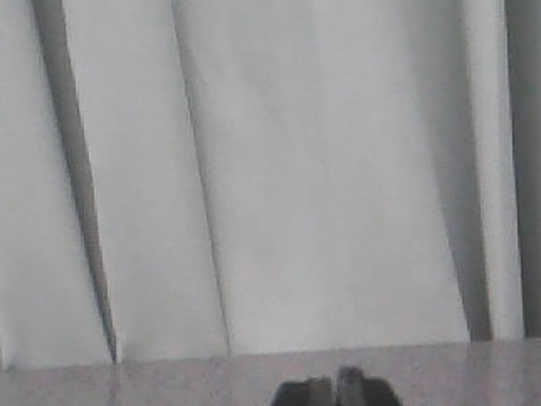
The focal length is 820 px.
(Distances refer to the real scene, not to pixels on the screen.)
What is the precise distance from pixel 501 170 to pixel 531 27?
0.12 metres

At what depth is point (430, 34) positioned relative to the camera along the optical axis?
0.63 meters

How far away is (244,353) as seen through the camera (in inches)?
26.08

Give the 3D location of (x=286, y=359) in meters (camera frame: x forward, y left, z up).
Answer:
(0.628, -0.012, -0.121)

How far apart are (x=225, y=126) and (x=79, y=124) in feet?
0.36

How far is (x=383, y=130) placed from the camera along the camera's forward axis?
62.2cm

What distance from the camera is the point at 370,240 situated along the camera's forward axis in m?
0.64

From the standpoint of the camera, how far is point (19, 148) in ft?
2.08

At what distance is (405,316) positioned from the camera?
64.1 cm

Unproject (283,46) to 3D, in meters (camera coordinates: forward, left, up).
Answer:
(0.629, -0.010, 0.118)

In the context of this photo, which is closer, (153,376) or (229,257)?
(153,376)

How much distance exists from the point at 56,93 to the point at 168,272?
0.526 ft

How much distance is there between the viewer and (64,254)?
0.65 meters

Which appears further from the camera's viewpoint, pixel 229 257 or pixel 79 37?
pixel 229 257

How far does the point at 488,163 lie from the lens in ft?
2.06

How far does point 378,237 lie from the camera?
63.5 cm

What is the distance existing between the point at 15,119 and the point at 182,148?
12.2 centimetres

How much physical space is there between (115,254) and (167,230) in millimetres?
44

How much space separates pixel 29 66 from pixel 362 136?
250 mm

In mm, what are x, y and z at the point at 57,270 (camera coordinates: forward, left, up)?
(649, 163, -53)
